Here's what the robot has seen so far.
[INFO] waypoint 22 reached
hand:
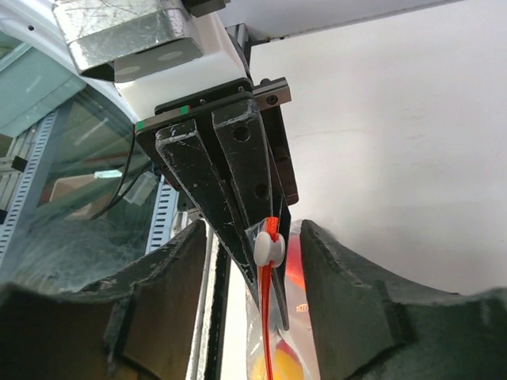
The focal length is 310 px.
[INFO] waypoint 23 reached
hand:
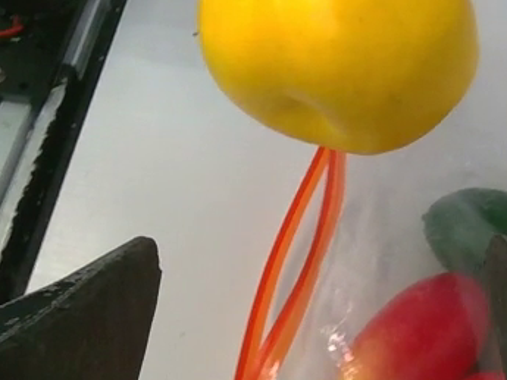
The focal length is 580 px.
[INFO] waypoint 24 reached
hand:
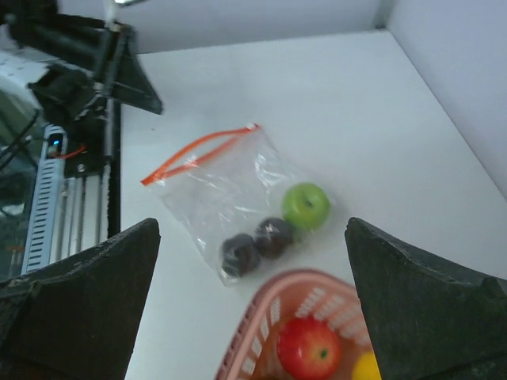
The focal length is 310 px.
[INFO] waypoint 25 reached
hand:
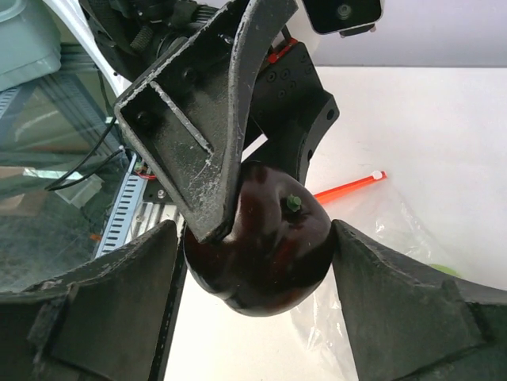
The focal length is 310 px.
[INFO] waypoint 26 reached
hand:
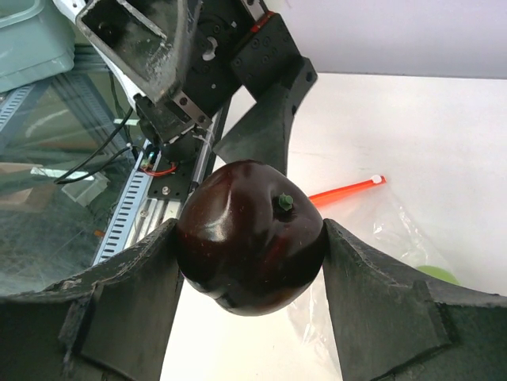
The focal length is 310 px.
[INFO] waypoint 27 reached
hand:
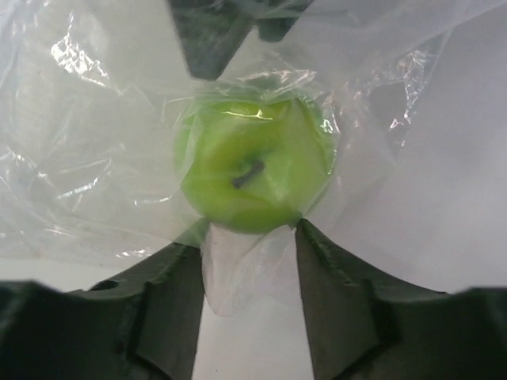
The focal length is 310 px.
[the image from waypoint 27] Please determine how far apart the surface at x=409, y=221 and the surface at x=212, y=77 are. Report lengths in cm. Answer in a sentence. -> My estimate is 19.0 cm.
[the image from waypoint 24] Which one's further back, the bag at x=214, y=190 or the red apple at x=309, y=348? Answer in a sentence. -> It's the bag.
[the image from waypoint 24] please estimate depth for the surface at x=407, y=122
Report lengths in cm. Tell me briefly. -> About 67.9 cm.
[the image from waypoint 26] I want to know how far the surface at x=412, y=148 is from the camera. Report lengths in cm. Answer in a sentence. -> It's 54.9 cm away.
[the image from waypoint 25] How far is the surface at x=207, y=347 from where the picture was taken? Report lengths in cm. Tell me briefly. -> 40.5 cm, roughly.
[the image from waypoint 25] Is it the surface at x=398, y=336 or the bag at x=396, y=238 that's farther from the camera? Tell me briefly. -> The bag at x=396, y=238.
